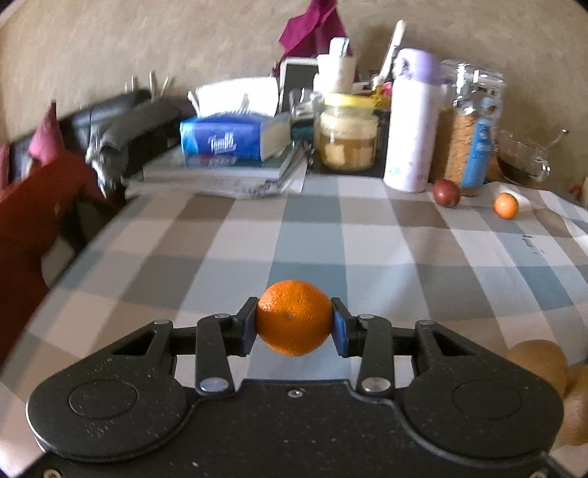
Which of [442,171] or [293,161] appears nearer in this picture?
[442,171]

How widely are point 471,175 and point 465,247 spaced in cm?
13.7

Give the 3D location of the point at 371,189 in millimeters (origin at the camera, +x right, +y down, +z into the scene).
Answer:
(100, -66, 353)

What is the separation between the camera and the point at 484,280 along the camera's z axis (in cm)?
21.0

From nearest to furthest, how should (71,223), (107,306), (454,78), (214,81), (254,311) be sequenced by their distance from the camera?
(254,311) → (107,306) → (454,78) → (71,223) → (214,81)

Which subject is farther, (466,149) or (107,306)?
(466,149)

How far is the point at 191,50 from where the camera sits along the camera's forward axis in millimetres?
1165

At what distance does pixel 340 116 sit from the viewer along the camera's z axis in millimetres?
360

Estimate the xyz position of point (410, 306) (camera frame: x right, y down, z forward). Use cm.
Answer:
(8.7, 5.1, 19.3)

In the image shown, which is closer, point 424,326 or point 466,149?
point 424,326

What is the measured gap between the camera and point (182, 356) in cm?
15.5

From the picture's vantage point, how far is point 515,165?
1.083ft

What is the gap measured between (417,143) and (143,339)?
13.66 inches

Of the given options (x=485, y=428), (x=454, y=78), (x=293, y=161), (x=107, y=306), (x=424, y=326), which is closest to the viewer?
(x=485, y=428)

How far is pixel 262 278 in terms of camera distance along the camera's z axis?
8.76 inches

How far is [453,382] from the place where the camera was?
5.4 centimetres

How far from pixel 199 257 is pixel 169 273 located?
0.033 m

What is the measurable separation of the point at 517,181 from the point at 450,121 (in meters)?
0.185

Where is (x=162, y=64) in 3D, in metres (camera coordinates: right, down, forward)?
(-0.779, -1.012, 1.211)

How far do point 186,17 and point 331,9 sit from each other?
106.1 centimetres

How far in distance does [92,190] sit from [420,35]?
1.519 m

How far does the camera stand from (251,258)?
24.3 centimetres

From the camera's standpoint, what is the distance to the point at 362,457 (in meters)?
0.038
